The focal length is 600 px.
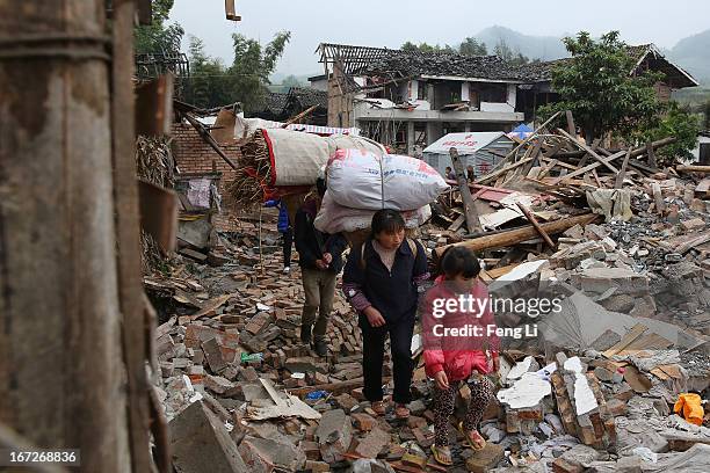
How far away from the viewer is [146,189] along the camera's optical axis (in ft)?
4.58

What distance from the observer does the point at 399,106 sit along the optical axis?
1112 inches

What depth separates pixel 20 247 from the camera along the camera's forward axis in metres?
1.11

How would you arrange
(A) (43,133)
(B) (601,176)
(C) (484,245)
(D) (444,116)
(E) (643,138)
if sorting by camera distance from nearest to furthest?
(A) (43,133)
(C) (484,245)
(B) (601,176)
(E) (643,138)
(D) (444,116)

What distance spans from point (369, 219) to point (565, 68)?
19.2 meters

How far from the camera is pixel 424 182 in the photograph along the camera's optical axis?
439 cm

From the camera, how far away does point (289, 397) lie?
470cm

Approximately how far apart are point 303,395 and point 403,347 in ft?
3.88

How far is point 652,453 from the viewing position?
3.44 m

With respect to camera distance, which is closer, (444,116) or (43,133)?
(43,133)

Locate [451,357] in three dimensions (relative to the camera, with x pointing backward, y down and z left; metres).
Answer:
(-3.75, 0.75, -0.60)

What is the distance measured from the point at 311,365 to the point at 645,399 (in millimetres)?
2738

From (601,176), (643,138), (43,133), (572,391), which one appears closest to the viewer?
(43,133)

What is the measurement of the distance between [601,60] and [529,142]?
26.8 ft

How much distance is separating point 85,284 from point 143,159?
7.68m

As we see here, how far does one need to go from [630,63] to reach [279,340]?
20.8m

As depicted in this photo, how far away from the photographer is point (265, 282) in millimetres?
8641

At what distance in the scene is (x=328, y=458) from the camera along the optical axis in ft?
12.3

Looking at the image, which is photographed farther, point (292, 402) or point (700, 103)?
point (700, 103)

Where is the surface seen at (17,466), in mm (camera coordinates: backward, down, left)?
(-1128, 431, 630)

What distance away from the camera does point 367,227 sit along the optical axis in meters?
4.55

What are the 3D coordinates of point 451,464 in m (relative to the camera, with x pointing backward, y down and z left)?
(-3.71, 1.40, -0.60)

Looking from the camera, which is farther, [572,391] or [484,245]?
[484,245]
